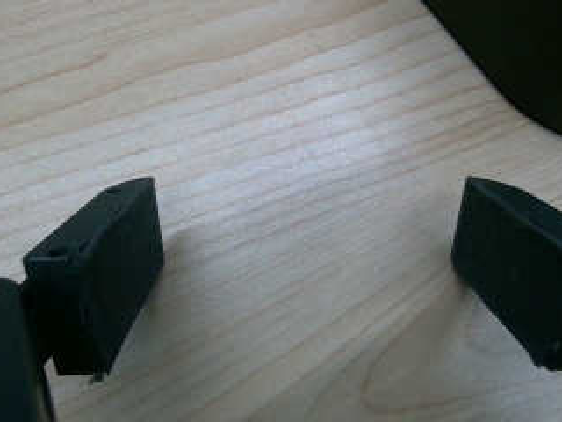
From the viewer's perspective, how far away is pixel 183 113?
12.1 centimetres

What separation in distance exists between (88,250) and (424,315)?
0.078 meters

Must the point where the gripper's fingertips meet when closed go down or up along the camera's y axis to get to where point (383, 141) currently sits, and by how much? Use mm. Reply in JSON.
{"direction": "up", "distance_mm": 23}

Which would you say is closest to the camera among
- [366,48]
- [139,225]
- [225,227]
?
[139,225]

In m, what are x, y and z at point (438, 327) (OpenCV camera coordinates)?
(0.039, 0.029, 0.094)

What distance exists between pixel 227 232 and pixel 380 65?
3.06 inches

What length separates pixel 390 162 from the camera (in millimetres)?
114

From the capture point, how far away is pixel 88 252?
0.061 m

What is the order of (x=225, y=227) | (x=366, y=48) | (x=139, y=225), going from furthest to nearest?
1. (x=366, y=48)
2. (x=225, y=227)
3. (x=139, y=225)

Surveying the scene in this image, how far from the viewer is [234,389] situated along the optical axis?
0.088 metres

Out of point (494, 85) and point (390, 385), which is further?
point (494, 85)

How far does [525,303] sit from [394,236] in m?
0.040

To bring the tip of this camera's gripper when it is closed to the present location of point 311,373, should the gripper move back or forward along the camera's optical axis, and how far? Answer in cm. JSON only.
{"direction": "back", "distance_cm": 2.2}

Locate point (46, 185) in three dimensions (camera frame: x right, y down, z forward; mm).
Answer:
(-68, -7, 110)

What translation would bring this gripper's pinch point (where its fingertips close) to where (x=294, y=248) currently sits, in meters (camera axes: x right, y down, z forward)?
(-0.007, 0.008, -0.009)

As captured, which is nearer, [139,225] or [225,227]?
[139,225]

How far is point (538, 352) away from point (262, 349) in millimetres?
57

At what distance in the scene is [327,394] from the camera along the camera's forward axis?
8.8 cm

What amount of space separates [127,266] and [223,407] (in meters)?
0.040

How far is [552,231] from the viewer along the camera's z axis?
0.062m

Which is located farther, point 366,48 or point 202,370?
point 366,48

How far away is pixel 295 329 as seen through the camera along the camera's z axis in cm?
9.4

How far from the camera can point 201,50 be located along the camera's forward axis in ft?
0.433

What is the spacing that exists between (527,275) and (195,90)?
105 mm

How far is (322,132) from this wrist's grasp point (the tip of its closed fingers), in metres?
0.027

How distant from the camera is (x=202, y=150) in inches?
4.53

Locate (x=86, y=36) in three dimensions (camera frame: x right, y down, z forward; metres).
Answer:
(-0.069, -0.062, 0.135)
